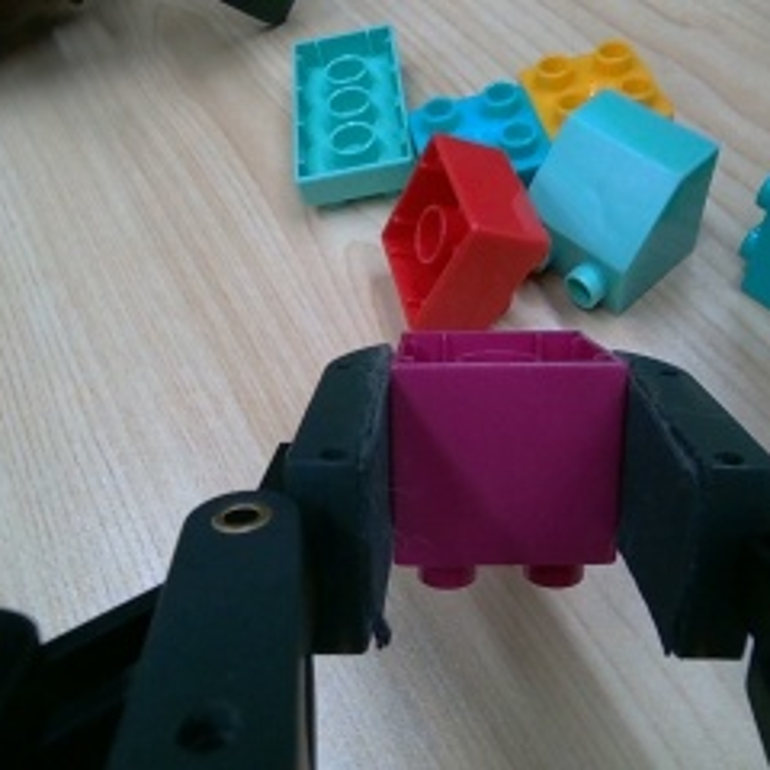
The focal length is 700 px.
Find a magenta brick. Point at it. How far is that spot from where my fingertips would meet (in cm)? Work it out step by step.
Where the fingertips would meet: pixel (499, 425), depth ~ 11.2 cm
Magenta brick: pixel (505, 396), depth ~ 9.3 cm
Ahead = object depth - fingertip depth = 9.3 - 11.2 = -1.9 cm
Right of the fingertips ~ -0.1 cm
Down from the fingertips ~ -0.5 cm
Distance = sqrt(ahead**2 + right**2 + down**2) = sqrt((-1.9)**2 + (-0.1)**2 + (-0.5)**2) = 2.0 cm
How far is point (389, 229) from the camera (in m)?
0.17
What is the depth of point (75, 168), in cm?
22.1
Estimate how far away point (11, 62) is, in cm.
26.1
